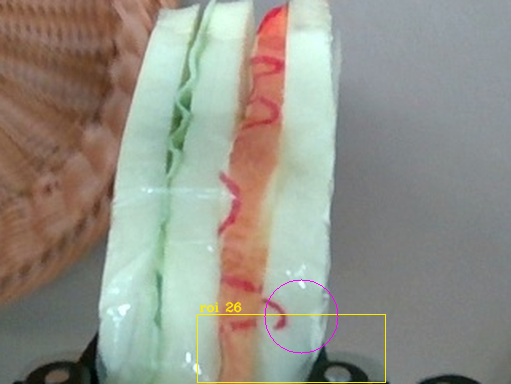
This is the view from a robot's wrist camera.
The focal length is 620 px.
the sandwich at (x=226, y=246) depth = 13 cm.
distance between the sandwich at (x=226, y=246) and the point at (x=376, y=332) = 26 cm.
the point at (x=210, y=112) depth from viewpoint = 15 cm.
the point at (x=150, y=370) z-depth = 13 cm.
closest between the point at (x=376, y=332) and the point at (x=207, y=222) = The point at (x=207, y=222).
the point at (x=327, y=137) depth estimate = 15 cm.
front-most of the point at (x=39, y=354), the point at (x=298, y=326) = The point at (x=298, y=326).
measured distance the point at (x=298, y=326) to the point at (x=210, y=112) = 6 cm.
